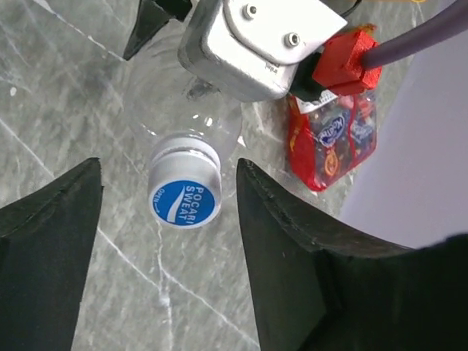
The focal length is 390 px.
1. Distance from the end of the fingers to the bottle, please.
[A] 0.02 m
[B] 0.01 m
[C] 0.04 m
C
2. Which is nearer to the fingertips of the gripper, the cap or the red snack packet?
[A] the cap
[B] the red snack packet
A
